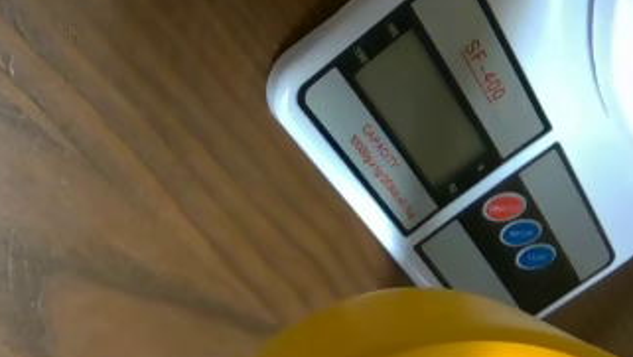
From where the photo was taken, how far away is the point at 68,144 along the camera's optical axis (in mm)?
170

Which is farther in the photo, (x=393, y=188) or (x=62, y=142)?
(x=393, y=188)

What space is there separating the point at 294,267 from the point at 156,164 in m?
0.064

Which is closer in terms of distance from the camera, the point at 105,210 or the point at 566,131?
the point at 105,210

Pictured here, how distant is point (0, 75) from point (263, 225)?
0.093 m

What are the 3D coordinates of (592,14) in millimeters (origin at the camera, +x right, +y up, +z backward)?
(76, 46, -198)

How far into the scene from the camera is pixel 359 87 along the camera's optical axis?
0.600 feet

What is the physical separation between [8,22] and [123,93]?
0.034 meters

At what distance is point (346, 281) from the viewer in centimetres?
23.4

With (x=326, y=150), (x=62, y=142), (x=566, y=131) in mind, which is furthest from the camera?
(x=566, y=131)

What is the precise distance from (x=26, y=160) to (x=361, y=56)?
0.095 meters

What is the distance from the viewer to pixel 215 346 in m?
0.221

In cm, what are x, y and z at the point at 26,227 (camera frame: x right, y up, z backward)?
(-8.3, -1.4, -17.4)

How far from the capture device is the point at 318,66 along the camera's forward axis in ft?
0.577

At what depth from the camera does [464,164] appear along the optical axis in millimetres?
209

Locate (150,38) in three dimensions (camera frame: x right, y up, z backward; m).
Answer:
(-0.044, 0.037, -0.169)

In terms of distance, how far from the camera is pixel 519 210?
0.227m

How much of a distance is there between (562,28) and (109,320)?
0.528 ft

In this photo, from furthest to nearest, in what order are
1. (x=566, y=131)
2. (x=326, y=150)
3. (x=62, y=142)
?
1. (x=566, y=131)
2. (x=326, y=150)
3. (x=62, y=142)

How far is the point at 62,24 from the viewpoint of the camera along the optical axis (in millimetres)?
157

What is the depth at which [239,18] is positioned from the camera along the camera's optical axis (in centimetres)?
17.7

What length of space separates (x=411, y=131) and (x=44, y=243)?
4.44 inches
